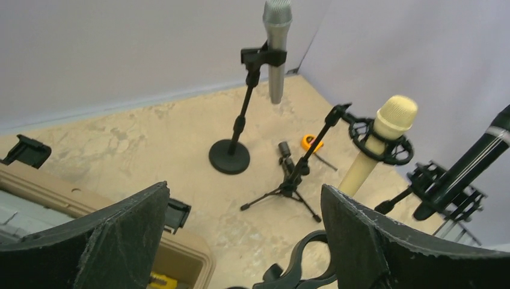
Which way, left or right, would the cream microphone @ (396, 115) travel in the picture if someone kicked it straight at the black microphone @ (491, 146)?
right
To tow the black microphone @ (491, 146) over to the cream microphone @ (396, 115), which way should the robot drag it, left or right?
left
